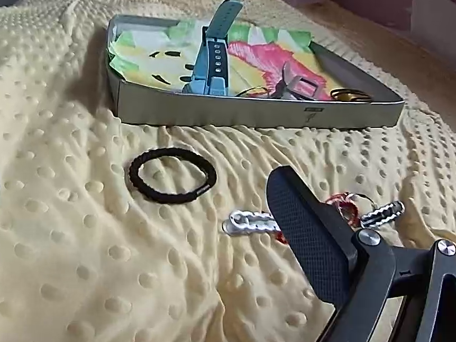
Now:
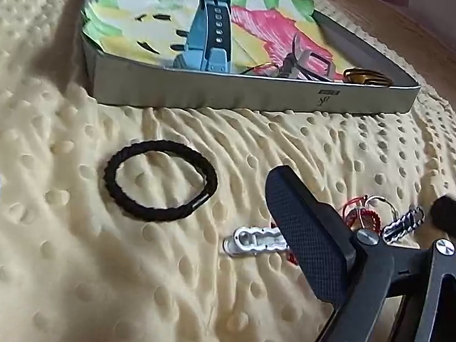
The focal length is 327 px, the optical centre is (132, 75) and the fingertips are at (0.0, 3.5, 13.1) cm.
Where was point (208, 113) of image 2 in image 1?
[210, 129]
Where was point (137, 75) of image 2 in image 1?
[153, 99]
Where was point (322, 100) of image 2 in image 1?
[309, 116]
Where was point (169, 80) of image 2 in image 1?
[178, 102]
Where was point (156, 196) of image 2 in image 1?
[169, 187]
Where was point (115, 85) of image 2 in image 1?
[135, 108]
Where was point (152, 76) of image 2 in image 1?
[165, 99]
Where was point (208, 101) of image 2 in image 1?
[210, 121]
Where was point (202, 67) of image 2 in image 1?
[205, 92]
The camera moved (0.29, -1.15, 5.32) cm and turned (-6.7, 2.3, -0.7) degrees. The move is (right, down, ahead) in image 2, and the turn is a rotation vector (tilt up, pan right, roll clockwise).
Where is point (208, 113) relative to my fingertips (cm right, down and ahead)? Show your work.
Same point in image 1: (210, 129)
Lens distortion: small
Without the rotation = (210, 129) rotated by (6.7, -2.3, 0.7) degrees = (195, 91)
Shift in y = 91 - 113 = -22 px
Pixels from centre = 91 - 75 = 16 px
Depth = (focal length * move down - pixels from centre * move ahead) / shift = (327 * (-1.15) - 16 * 5.32) / (-22) = (-376.05 - 85.12) / (-22) = -461.17 / (-22) = 21.0 cm
Right of the camera = (x - centre x) * depth / focal length = (208 - 132) * 21.0 / 327 = 4.9 cm
Down from the camera = (y - centre y) * depth / focal length = (113 - 75) * 21.0 / 327 = 2.4 cm
Offset = (right, down, depth) - fingertips = (4.9, 2.4, 21.0) - (0.0, 3.5, 13.1) = (4.9, -1.1, 7.9) cm
Is that point where the fingertips would close? no
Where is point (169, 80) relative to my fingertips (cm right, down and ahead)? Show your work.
Same point in image 1: (178, 102)
Lens distortion: small
Without the rotation = (178, 102) rotated by (6.7, -2.3, 0.7) degrees = (164, 64)
Shift in y = 64 - 80 = -16 px
Pixels from centre = 64 - 75 = -11 px
Depth = (focal length * move down - pixels from centre * move ahead) / shift = (327 * (-1.15) - (-11) * 5.32) / (-16) = (-376.05 - (-58.52)) / (-16) = -317.53 / (-16) = 19.8 cm
Right of the camera = (x - centre x) * depth / focal length = (169 - 132) * 19.8 / 327 = 2.2 cm
Down from the camera = (y - centre y) * depth / focal length = (80 - 75) * 19.8 / 327 = 0.3 cm
Offset = (right, down, depth) - fingertips = (2.2, 0.3, 19.8) - (0.0, 3.5, 13.1) = (2.2, -3.2, 6.7) cm
Is that point where the fingertips would close? no
